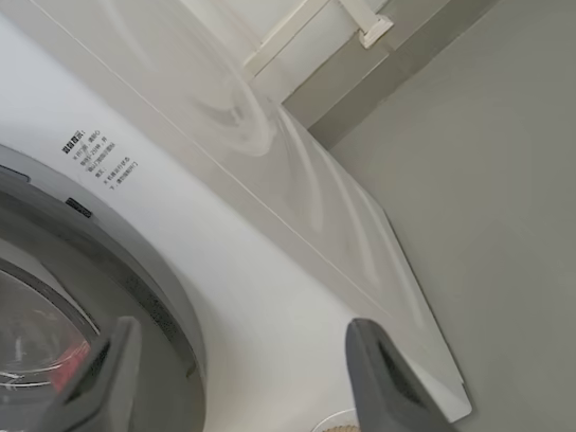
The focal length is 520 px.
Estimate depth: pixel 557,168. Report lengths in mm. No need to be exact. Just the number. 778
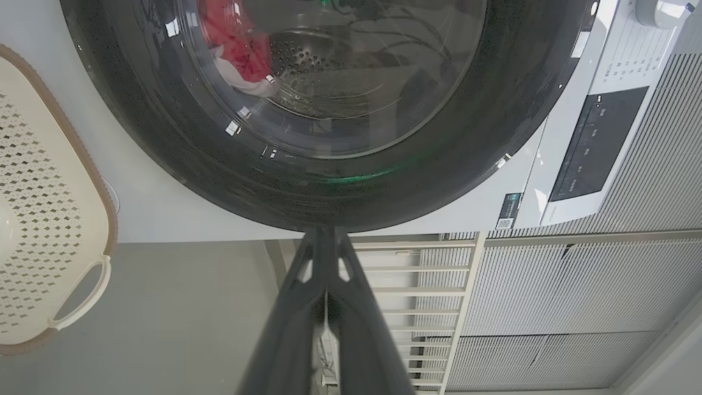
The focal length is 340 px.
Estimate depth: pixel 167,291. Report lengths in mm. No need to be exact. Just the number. 850
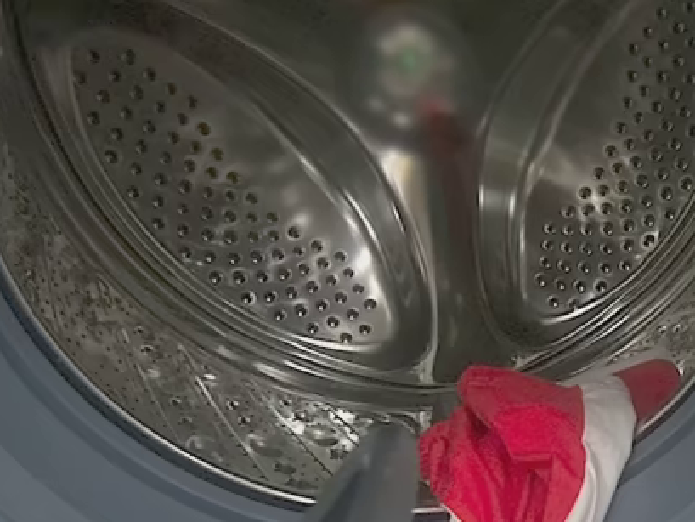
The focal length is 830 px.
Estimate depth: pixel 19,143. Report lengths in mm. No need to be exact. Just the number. 625
